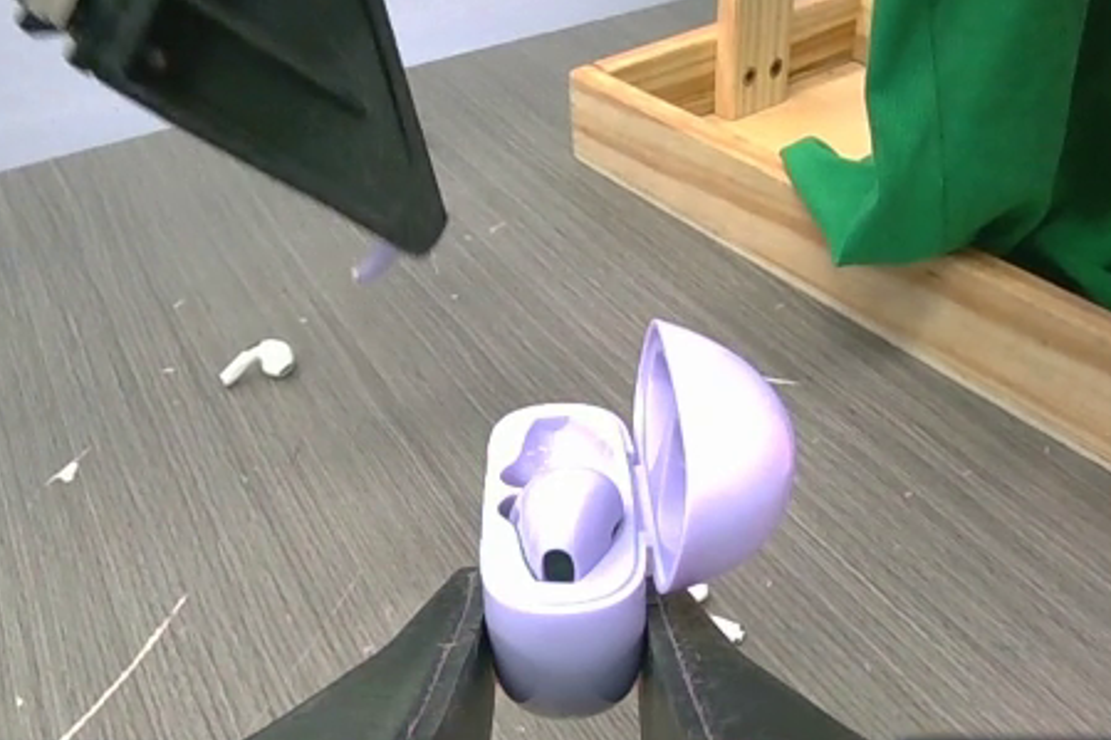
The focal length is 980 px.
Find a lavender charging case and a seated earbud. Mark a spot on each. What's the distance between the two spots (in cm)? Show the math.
Lavender charging case: at (701, 471), depth ~ 11.1 cm
Seated earbud: at (570, 508), depth ~ 11.6 cm
Gap in the image plane ~ 1.6 cm
Depth gap = 11.6 - 11.1 = 0.5 cm
Total distance = sqrt(gap in the image plane**2 + depth gap**2) = sqrt(1.6**2 + 0.5**2) = 1.7 cm
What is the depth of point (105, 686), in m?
0.315
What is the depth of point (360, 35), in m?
0.213
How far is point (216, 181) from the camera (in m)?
0.573
